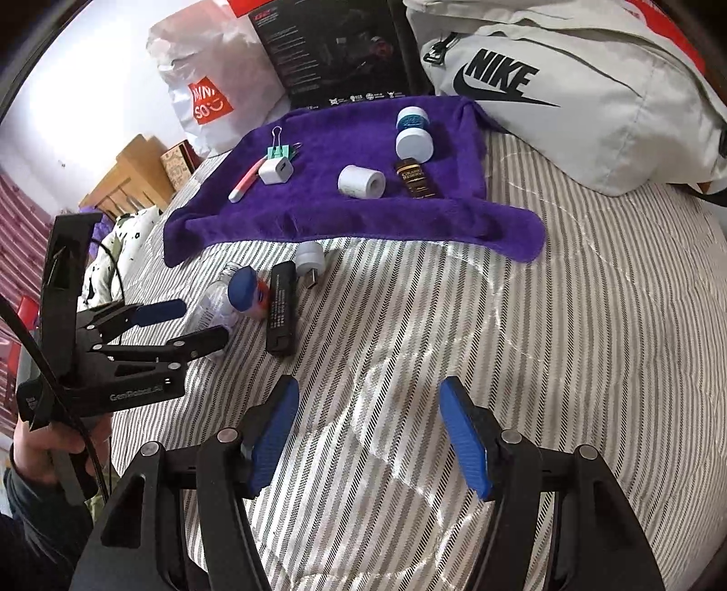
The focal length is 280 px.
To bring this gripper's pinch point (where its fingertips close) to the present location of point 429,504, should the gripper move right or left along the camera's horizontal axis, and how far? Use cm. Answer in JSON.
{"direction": "right", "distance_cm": 3.2}

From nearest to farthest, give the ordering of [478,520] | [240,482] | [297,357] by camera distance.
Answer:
[240,482] → [478,520] → [297,357]

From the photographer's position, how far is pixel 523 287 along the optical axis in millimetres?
169

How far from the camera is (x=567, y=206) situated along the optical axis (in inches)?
7.42

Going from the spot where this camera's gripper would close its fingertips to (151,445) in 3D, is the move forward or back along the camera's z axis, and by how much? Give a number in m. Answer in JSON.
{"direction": "back", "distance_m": 0.067}

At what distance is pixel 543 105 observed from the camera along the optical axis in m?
0.165

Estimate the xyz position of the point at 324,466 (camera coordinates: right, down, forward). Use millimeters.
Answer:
(-27, 96, 150)

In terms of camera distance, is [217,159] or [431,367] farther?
[217,159]

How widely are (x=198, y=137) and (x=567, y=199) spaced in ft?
1.958

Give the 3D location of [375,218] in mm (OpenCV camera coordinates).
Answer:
(5, -66, 197)

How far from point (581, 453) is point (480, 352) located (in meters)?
0.100

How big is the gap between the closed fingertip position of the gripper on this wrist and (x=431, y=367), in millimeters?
50

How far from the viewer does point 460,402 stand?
97mm

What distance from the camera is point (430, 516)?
0.398ft

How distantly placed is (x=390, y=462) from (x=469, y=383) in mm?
65

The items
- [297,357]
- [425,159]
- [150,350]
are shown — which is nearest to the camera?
[150,350]

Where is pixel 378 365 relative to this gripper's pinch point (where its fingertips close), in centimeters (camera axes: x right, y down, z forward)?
(0.5, -0.2, 4.4)

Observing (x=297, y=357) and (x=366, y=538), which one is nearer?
(x=366, y=538)

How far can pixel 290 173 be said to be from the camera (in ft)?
0.974

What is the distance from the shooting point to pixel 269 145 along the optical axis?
349 mm

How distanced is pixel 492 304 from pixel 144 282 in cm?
43.9

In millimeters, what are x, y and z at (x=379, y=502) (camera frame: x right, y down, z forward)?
(6, 110, 132)

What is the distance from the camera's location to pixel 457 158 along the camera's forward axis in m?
0.224

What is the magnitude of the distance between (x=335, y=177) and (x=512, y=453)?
0.930 feet

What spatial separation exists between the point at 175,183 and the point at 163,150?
14.0 centimetres

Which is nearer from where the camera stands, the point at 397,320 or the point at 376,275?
the point at 397,320

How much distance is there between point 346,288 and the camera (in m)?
0.207
